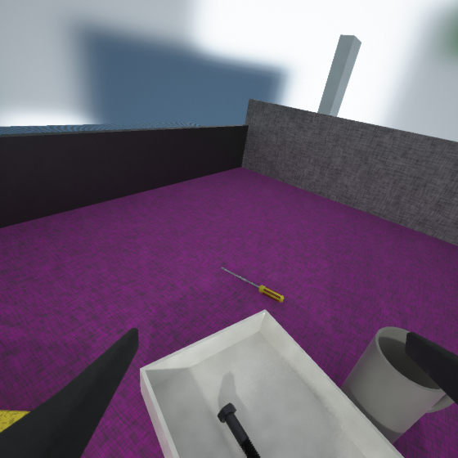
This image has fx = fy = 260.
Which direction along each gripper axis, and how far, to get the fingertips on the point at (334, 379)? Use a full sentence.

I can touch the point at (334, 379) with my fingertips by moving 12.5 cm to the right, 18.9 cm down and 21.7 cm forward.

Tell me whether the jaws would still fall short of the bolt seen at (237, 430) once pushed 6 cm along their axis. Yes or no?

yes

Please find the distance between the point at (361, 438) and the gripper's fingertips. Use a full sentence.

The separation between the fingertips and the point at (361, 438) measures 27.3 cm.

